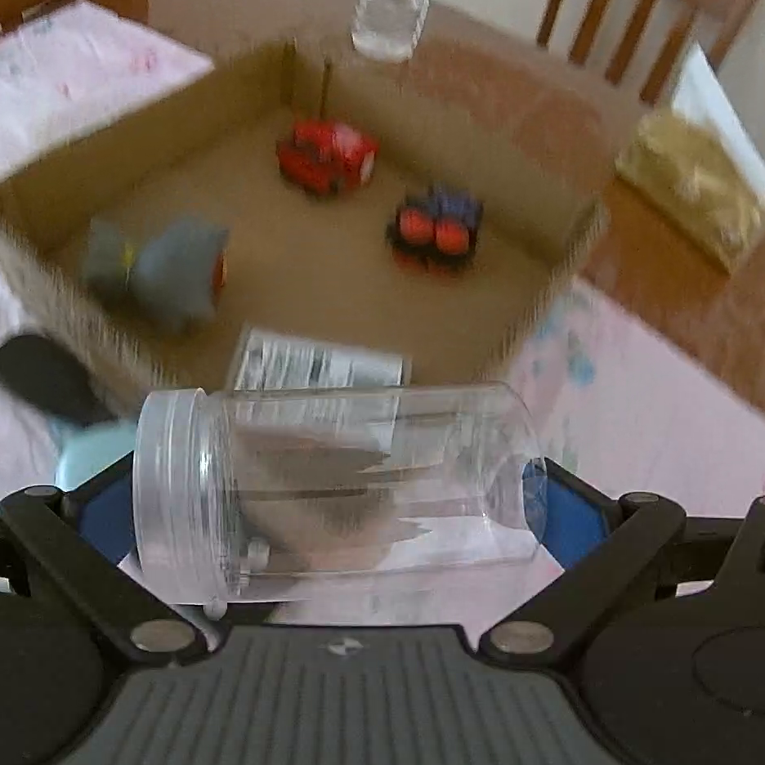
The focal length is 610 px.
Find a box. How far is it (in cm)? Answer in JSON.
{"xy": [312, 269], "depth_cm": 35.1}
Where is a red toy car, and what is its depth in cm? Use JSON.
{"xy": [325, 158], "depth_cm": 36.6}
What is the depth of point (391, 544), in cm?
11.0
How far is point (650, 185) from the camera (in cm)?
44.2
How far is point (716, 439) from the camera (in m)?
0.322
